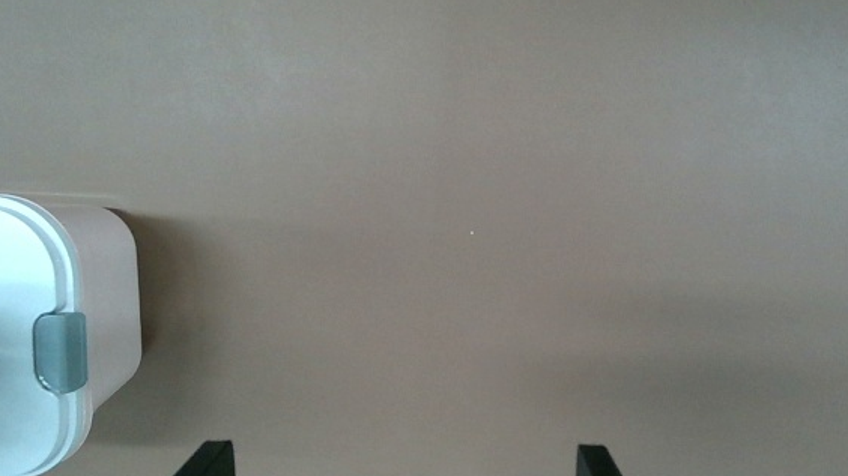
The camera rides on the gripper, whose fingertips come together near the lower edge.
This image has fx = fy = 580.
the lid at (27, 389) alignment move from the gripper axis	left by 32.7cm and down by 8.8cm
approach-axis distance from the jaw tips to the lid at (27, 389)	29.5cm
